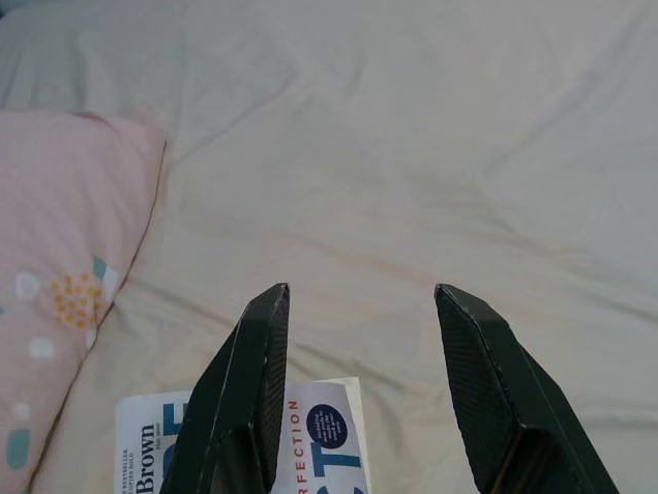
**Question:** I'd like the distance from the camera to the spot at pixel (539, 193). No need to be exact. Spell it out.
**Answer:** four hundred eighty-two millimetres

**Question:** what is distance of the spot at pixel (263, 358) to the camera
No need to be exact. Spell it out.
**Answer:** seventy-eight millimetres

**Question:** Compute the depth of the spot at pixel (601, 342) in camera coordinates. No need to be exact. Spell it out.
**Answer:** three hundred ninety-two millimetres

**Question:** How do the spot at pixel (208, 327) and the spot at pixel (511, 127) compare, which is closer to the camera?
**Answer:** the spot at pixel (208, 327)

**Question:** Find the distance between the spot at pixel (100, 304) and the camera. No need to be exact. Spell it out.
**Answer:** four hundred twenty-nine millimetres

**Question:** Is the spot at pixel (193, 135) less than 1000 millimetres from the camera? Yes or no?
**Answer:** yes

